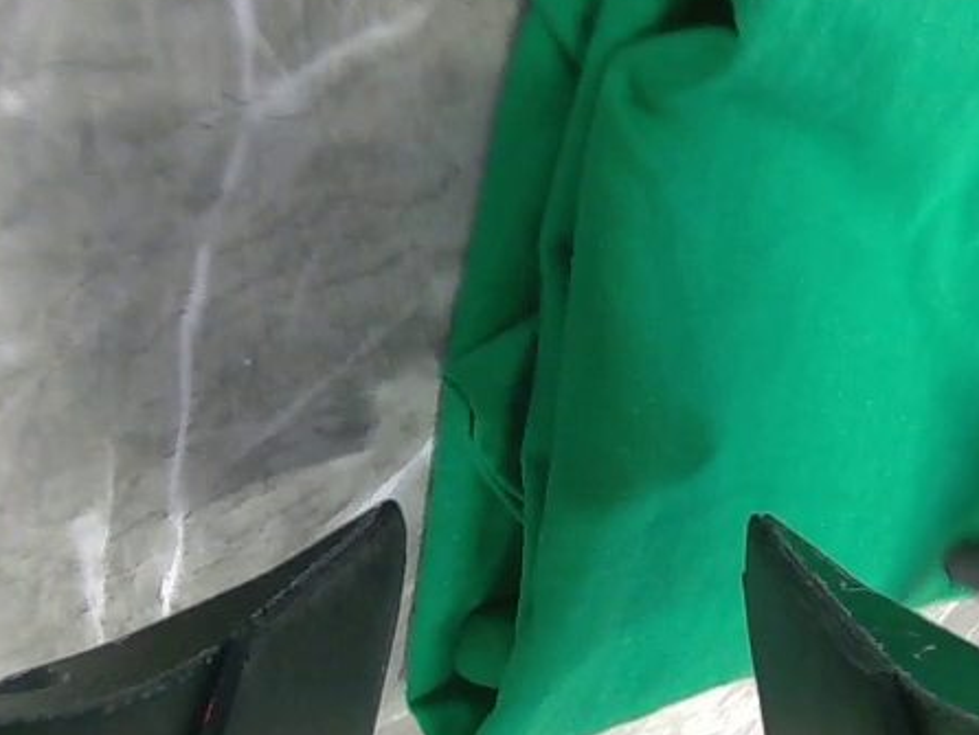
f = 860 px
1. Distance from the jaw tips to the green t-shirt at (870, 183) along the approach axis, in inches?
2.2
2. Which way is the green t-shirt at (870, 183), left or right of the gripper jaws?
right
